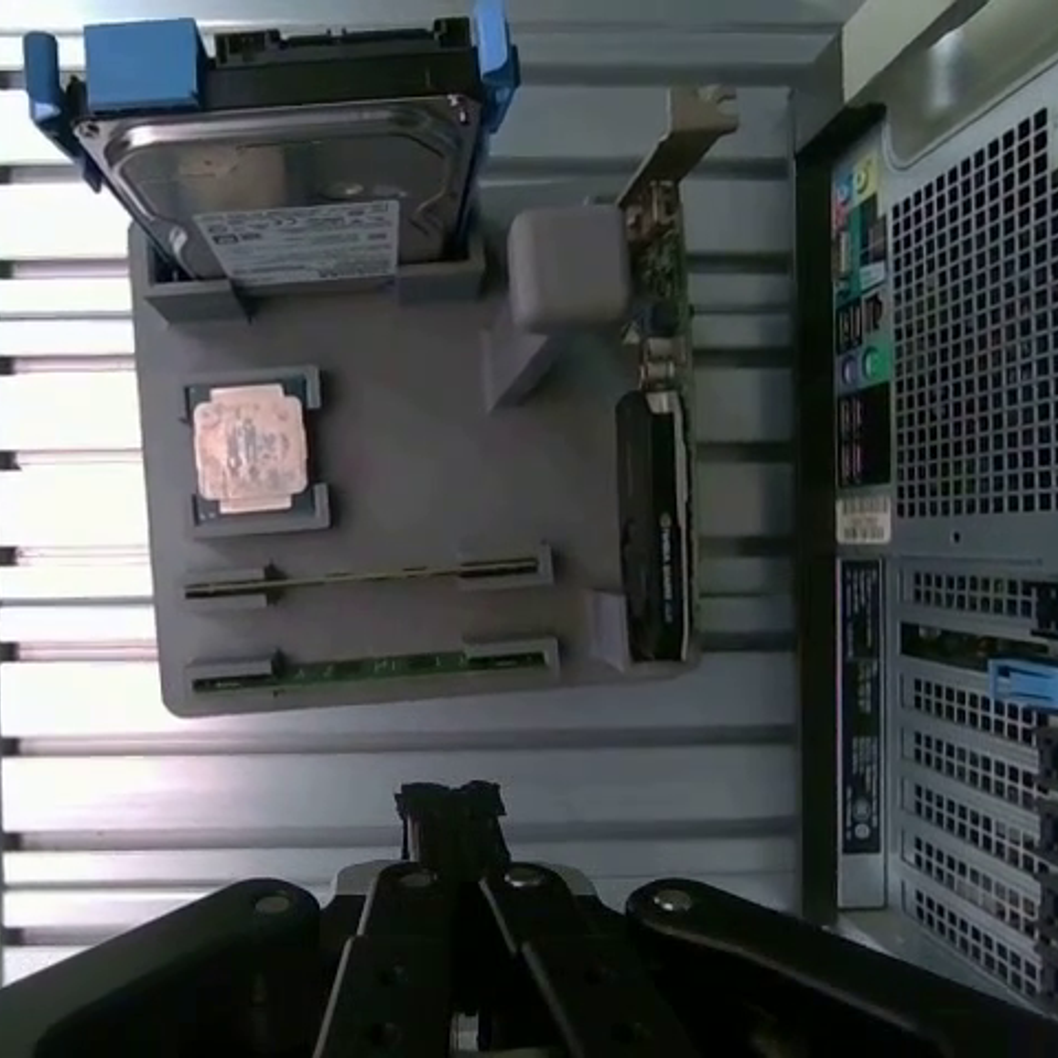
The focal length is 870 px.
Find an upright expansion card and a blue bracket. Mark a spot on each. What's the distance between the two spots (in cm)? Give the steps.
Upright expansion card: at (655, 466), depth ≈ 28.1 cm
Blue bracket: at (144, 67), depth ≈ 20.1 cm
Offset in the image plane ≈ 16.7 cm
Depth offset = 28.1 − 20.1 = 8.0 cm
Straight-line distance = √(offset in the image plane² + depth offset²) = √(16.7² + 8.0²) = 18.5 cm
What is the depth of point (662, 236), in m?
0.29
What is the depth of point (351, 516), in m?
0.35
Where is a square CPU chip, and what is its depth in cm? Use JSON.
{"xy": [250, 444], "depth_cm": 34.0}
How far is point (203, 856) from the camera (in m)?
0.36
